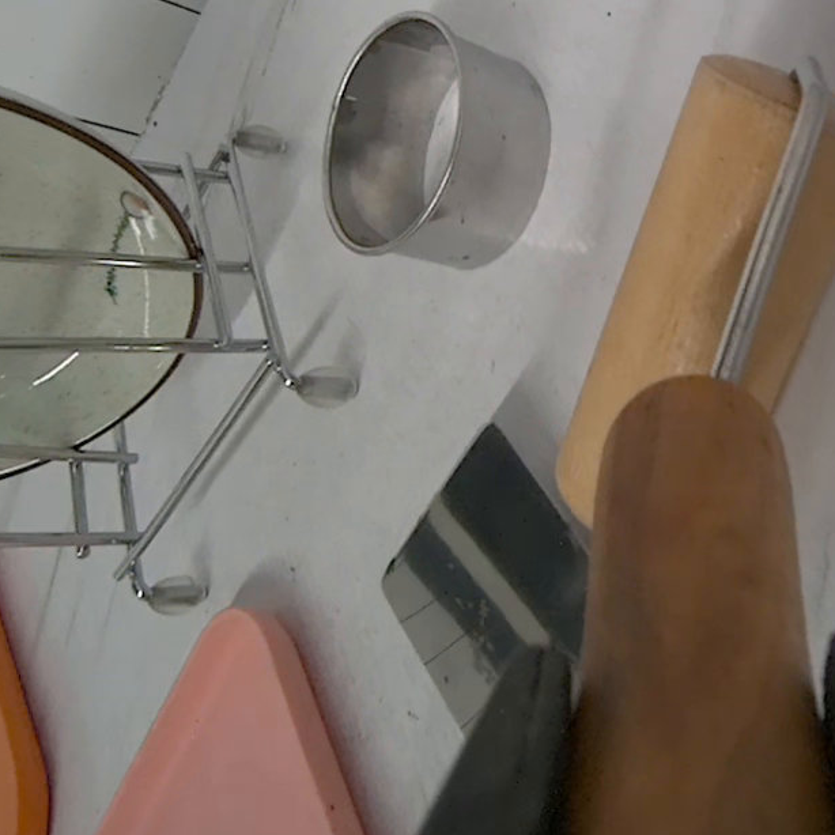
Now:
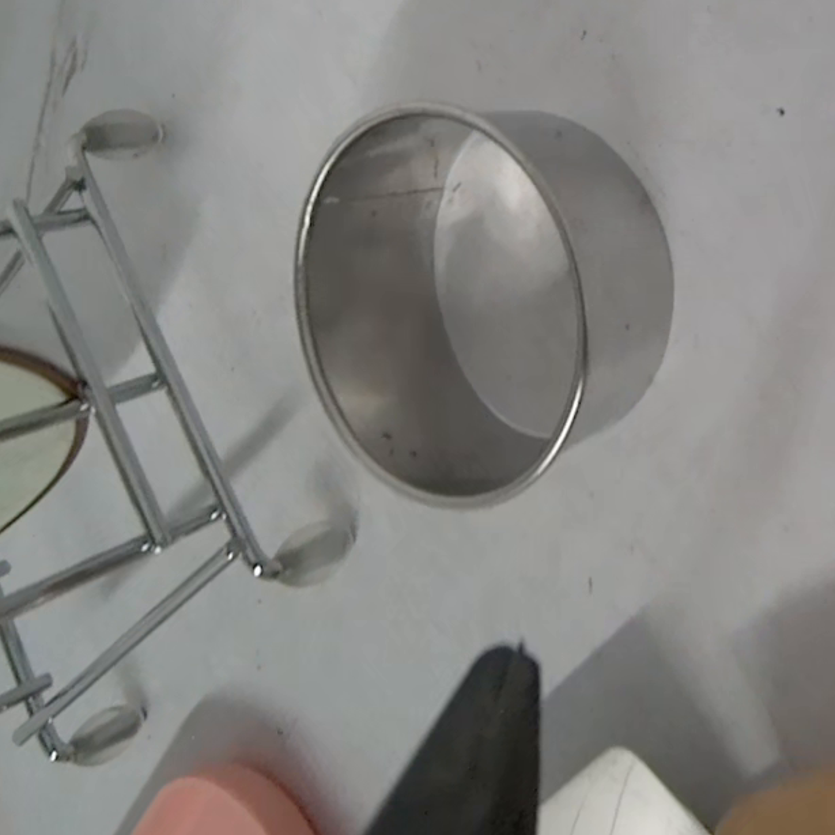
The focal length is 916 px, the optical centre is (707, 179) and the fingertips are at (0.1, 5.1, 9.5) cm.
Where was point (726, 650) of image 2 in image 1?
[568, 381]
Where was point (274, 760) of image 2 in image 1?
[287, 595]
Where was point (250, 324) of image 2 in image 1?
[315, 255]
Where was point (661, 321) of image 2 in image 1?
[540, 160]
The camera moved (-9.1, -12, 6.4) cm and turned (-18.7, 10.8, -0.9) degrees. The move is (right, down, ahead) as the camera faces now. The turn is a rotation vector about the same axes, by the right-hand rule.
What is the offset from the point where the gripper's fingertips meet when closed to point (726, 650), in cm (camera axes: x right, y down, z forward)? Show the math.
Match in image 1: (568, 381)
Lens distortion: small
Corrected for the turn = (568, 381) rotated by (18.7, -10.8, 0.9) degrees = (386, 76)
Disparity in y = 76 - 650 = -574 px
Pixels from centre = 76 - 179 = -103 px
Depth = (focal length * move down - pixels from centre * move ahead) / disparity = (916 * (-12) - (-103) * 6.4) / (-574) = (-10992 - (-659.2)) / (-574) = -10332.8 / (-574) = 18.0 cm
Right of the camera ~ 0.4 cm
Down from the camera ~ 8.6 cm
Offset = (right, down, depth) - fingertips = (0.4, 8.6, 18.0) - (0.1, 5.1, 9.5) = (0.3, 3.5, 8.5) cm
Between the fingers? no
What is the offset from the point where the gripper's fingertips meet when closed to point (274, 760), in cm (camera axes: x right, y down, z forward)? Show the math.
Match in image 1: (287, 595)
Lens distortion: small
Corrected for the turn = (287, 595) rotated by (18.7, -10.8, 0.9) degrees = (102, 287)
Disparity in y = 287 - 760 = -473 px
Pixels from centre = 287 - 179 = 108 px
Depth = (focal length * move down - pixels from centre * move ahead) / disparity = (916 * (-12) - 108 * 6.4) / (-473) = (-10992 - 691.2) / (-473) = -11683.2 / (-473) = 24.7 cm
Right of the camera ~ -11.7 cm
Down from the camera ~ 14.7 cm
Offset = (right, down, depth) - fingertips = (-11.7, 14.7, 24.7) - (0.1, 5.1, 9.5) = (-11.8, 9.6, 15.2) cm
Between the fingers? no
